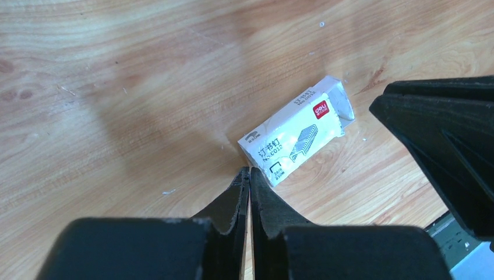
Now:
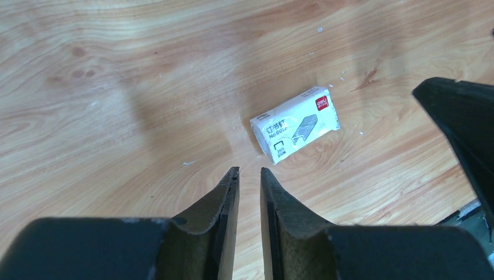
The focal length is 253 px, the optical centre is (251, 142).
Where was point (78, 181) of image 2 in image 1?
[27, 228]
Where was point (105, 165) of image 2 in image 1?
[63, 206]
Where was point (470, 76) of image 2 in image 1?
[477, 69]
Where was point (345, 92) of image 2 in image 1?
[349, 96]
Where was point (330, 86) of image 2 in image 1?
[332, 90]
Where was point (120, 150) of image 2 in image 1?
[80, 186]
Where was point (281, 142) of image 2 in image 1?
[277, 163]
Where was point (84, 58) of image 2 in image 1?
[15, 75]
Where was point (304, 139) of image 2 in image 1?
[304, 154]
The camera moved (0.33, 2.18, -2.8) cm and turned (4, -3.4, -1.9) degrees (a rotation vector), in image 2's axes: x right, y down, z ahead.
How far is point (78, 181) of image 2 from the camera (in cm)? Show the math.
Match in image 1: (27, 228)
Lens distortion: small
Without the rotation = (27, 228) rotated by (-4, 3.4, 1.9) degrees = (45, 236)
Shift in y = 236 - 181 = 55 px
Pixels from centre = 236 - 142 = 94 px
Depth = (focal length * move down - pixels from centre * move ahead) / shift = (253 * 2.18 - 94 * (-2.8)) / 55 = (551.54 - (-263.2)) / 55 = 814.74 / 55 = 14.8 cm
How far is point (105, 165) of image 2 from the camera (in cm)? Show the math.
Match in image 1: (63, 206)
Lens distortion: small
Without the rotation = (63, 206) rotated by (-4, 3.4, 1.9) degrees = (80, 216)
Shift in y = 216 - 165 = 51 px
Pixels from centre = 216 - 142 = 74 px
Depth = (focal length * move down - pixels from centre * move ahead) / shift = (253 * 2.18 - 74 * (-2.8)) / 51 = (551.54 - (-207.2)) / 51 = 758.74 / 51 = 14.9 cm
